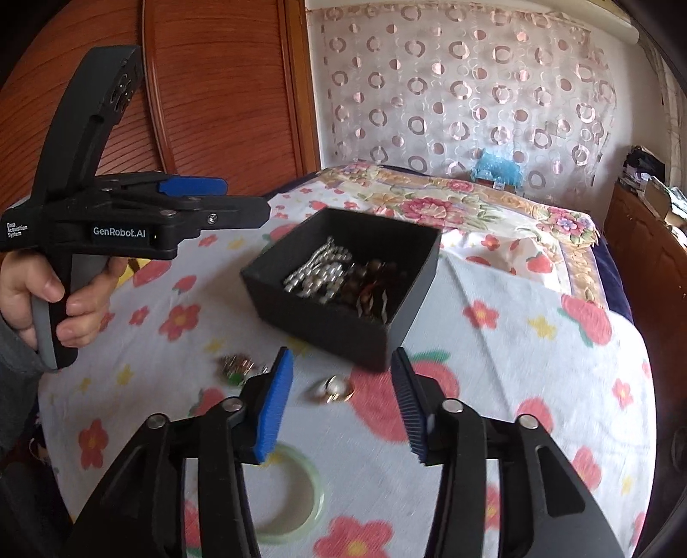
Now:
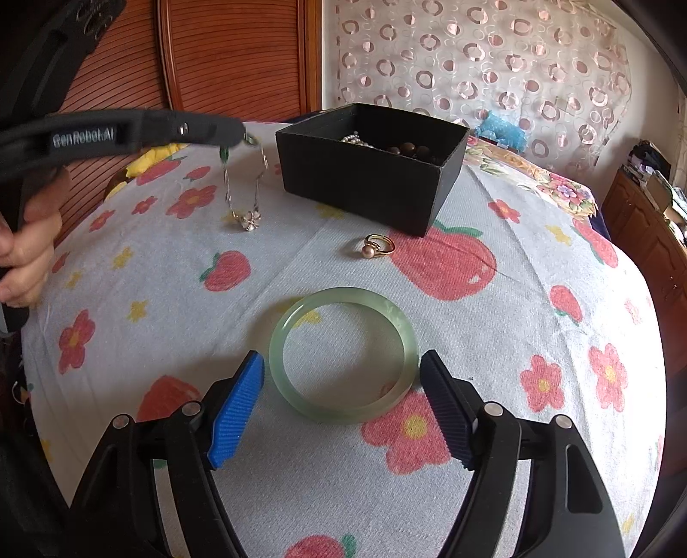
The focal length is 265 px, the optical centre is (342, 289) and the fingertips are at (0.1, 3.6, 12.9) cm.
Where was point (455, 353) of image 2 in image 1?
[399, 492]
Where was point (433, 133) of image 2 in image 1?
[404, 239]
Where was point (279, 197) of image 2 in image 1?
[255, 325]
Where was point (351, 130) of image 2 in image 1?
[324, 237]
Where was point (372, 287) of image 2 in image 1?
[329, 434]
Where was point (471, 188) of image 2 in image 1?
[447, 291]
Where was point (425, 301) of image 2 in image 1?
[377, 445]
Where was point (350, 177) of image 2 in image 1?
[310, 323]
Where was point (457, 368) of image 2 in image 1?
[398, 507]
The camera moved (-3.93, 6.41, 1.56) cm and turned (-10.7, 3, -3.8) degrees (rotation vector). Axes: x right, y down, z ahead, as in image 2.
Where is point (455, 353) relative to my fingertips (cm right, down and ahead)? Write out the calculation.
Same point in image 1: (399, 492)
Lens distortion: large, but it mostly cancels out here
With the camera's turn undone = (399, 492) rotated by (10.7, -3, 3.8) degrees = (369, 424)
Shift in x = 369 - 455 = -86 px
Pixels from centre = 369 - 342 = 27 px
Depth = (focal length × move right - pixels from centre × move ahead) / shift = (265 × (-3.93) - 27 × 1.56) / (-86) = (-1041.45 - 42.12) / (-86) = -1083.57 / (-86) = 12.6 cm
Right of the camera ≈ 5.9 cm
Down from the camera ≈ 3.3 cm
Offset = (right, down, depth) - fingertips = (5.9, 3.3, 12.6) - (0.1, 3.6, 12.9) = (5.8, -0.3, -0.3) cm
Between the fingers? no
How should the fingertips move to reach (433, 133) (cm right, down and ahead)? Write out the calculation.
Same point in image 1: (404, 239)
Lens distortion: too large to triangulate
Depth by eye ≈ 21.6 cm
Right of the camera ≈ 8.9 cm
Down from the camera ≈ -15.3 cm
Offset = (right, down, depth) - fingertips = (8.9, -15.3, 21.6) - (0.1, 3.6, 12.9) = (8.8, -18.9, 8.7) cm
Between the fingers? no
